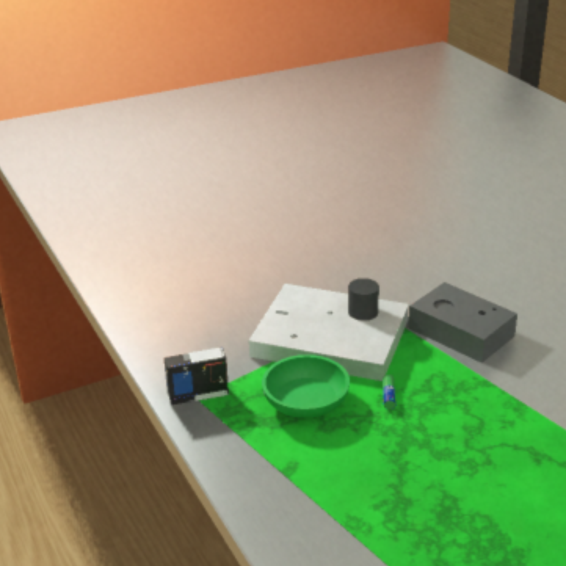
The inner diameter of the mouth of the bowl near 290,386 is 4 inches.
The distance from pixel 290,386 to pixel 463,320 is 10 inches.
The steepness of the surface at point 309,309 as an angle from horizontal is 0°.
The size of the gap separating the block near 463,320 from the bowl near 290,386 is 6 inches.
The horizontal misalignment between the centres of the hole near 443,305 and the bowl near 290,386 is 9 inches.
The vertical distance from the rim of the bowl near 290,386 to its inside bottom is 1 inch.
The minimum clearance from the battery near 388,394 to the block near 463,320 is 4 inches.
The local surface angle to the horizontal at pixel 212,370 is 90°.
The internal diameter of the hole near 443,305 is 1 inch.
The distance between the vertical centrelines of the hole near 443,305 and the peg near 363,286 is 4 inches.
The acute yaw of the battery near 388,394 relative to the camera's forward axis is 4°.
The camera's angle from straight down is 58°.
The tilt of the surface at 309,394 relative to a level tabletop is 0°.
